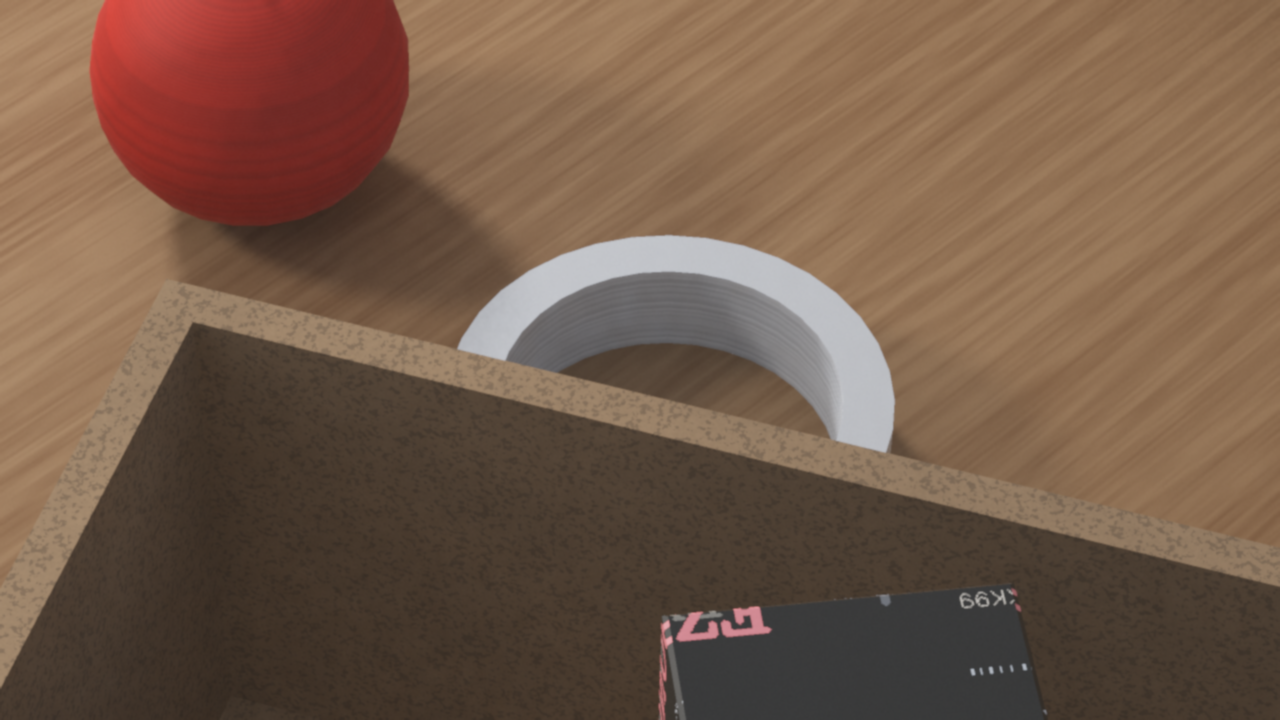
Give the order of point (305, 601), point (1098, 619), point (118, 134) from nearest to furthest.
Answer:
point (1098, 619) < point (305, 601) < point (118, 134)

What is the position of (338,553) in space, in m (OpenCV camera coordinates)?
(-0.060, 0.039, 0.786)

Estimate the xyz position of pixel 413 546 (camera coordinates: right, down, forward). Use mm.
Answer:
(-45, 37, 777)

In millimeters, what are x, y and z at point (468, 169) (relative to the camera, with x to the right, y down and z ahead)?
(-41, -46, 944)

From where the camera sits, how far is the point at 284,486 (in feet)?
2.543

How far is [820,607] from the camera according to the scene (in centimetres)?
60.0

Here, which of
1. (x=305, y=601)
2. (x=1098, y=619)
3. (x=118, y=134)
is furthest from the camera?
(x=118, y=134)

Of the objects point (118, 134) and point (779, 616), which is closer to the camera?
point (779, 616)

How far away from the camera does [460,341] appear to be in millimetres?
874

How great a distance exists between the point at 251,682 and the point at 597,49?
21.6cm

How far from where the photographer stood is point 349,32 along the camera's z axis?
891 millimetres

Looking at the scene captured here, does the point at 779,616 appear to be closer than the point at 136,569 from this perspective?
Yes

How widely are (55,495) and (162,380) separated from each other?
0.109ft

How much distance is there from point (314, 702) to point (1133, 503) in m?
0.189

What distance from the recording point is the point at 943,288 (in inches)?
36.21

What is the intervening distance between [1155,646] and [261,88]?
26.1cm

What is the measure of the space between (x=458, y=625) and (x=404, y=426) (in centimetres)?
5.8

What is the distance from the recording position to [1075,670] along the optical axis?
74.2cm

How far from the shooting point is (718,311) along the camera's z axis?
0.896 meters

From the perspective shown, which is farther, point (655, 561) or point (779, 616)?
point (655, 561)

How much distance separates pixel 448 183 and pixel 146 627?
20.6 centimetres

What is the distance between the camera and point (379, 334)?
745mm

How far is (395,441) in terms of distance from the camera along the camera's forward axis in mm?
754
